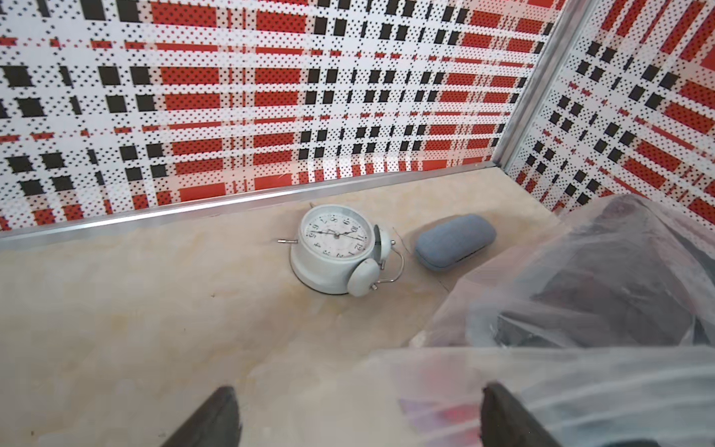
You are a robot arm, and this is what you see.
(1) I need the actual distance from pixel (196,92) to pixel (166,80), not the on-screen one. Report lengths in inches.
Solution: 1.5 inches
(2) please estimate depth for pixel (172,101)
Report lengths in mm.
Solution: 435 millimeters
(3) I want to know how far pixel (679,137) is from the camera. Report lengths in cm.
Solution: 56.1 centimeters
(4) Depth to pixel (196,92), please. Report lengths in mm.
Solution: 444 millimeters
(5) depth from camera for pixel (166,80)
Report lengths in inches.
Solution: 16.4 inches
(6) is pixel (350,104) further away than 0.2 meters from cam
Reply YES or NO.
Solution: YES
